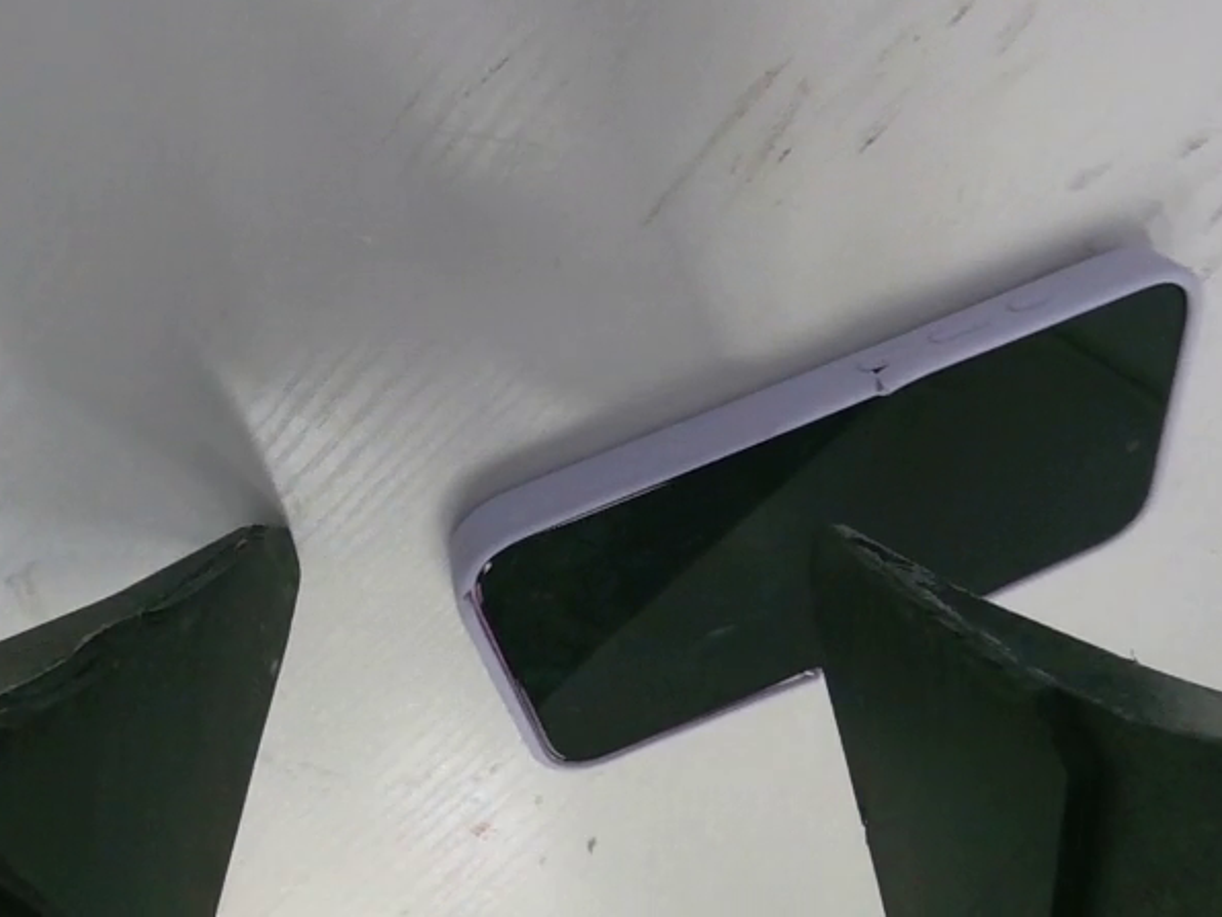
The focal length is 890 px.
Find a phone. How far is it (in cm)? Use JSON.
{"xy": [962, 440], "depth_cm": 16.7}
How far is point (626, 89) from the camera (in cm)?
12.6
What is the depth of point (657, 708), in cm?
18.5
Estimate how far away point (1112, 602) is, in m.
0.239
